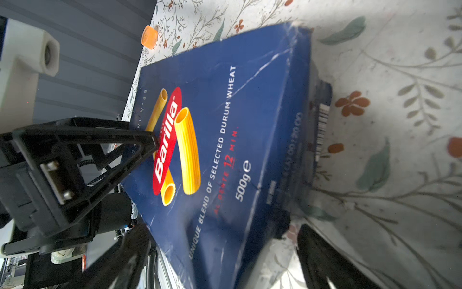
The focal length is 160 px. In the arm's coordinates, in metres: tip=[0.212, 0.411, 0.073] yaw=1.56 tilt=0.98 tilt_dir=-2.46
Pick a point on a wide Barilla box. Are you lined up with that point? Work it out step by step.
Wide Barilla box: at (228, 101)
Going straight down, the gripper lands at: (220, 233)
Gap right in the image ≈ 0.015 m
Gap up in the image ≈ 0.069 m
Image right, in the arm's axes = (cos(yaw), sin(yaw)) = (cos(1.56), sin(1.56)) = (0.011, 1.000)
Image up, in the arm's axes = (-sin(yaw), cos(yaw)) = (-1.000, 0.011)
Move = gap right × image right + gap up × image up = 0.015 × (0.011, 1.000) + 0.069 × (-1.000, 0.011) = (-0.069, 0.016) m
Target = tip + move = (0.212, 0.411) + (-0.069, 0.016) = (0.143, 0.427) m
Length of the move = √((-0.069)² + 0.016²) = 0.071 m
Lined up (within 0.02 m)? 0.071 ≥ 0.02, so no
